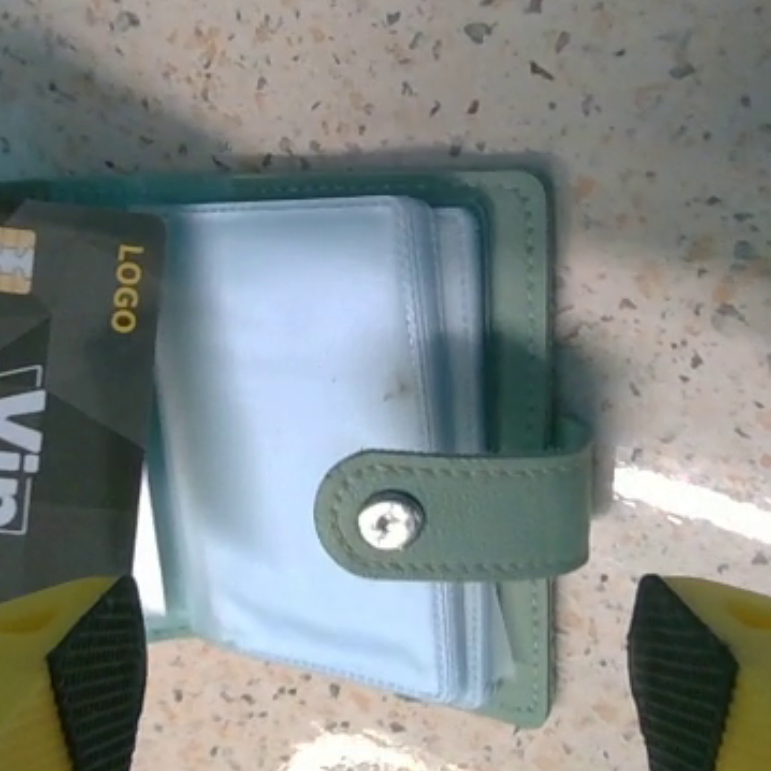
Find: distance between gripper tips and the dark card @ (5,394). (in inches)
3.3 in
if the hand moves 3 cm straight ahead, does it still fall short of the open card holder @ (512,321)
yes
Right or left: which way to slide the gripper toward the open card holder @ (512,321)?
right
